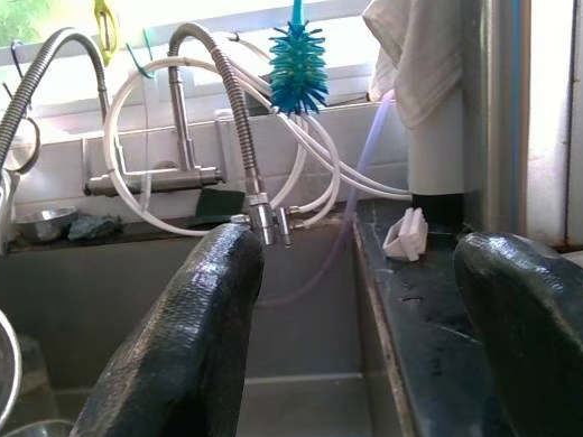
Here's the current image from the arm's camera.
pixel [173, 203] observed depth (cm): 58.6
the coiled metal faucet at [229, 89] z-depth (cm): 42.5
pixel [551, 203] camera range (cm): 31.4
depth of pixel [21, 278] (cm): 58.4
